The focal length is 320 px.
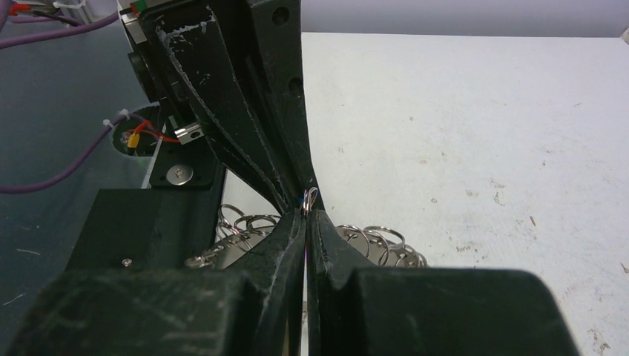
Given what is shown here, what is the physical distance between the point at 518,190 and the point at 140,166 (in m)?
0.454

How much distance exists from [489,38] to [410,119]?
0.302 metres

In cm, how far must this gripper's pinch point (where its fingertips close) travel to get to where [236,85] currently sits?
6.5

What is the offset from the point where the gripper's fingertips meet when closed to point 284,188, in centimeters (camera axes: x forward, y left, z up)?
(1.4, 1.1, 1.2)

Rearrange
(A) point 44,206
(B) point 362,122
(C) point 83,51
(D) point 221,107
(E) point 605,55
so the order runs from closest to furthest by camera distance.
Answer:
(D) point 221,107 < (A) point 44,206 < (B) point 362,122 < (C) point 83,51 < (E) point 605,55

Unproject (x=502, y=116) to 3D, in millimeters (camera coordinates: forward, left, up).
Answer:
(465, -277, 88)

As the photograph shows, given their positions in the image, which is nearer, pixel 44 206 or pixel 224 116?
pixel 224 116

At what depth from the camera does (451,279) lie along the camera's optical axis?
0.033 m

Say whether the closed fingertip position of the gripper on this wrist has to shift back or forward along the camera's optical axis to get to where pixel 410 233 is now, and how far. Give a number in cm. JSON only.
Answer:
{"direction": "forward", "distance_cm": 19.4}

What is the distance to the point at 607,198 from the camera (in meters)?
0.382

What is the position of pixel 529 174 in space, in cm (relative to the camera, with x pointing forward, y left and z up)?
(40.0, -27.2, 0.3)

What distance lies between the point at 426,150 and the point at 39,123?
0.506 metres

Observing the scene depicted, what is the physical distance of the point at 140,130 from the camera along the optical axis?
391mm

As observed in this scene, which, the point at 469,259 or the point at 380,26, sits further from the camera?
the point at 380,26

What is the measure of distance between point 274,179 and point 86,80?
46.9cm

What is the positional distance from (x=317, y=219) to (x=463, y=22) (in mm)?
656

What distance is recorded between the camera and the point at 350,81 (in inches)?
19.75

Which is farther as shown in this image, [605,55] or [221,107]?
[605,55]

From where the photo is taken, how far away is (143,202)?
0.349 metres

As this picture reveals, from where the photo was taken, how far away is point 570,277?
320 millimetres

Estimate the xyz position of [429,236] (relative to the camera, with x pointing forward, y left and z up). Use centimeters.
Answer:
(34.1, -12.5, -6.3)

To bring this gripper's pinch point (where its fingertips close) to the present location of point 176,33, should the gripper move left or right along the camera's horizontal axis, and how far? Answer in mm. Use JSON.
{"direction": "left", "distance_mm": 46}

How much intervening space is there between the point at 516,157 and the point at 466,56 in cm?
23.3

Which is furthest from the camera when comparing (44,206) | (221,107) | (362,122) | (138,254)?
(362,122)

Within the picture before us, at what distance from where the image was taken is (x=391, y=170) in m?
0.394

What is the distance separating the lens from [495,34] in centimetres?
64.0

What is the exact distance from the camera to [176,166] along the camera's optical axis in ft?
1.232
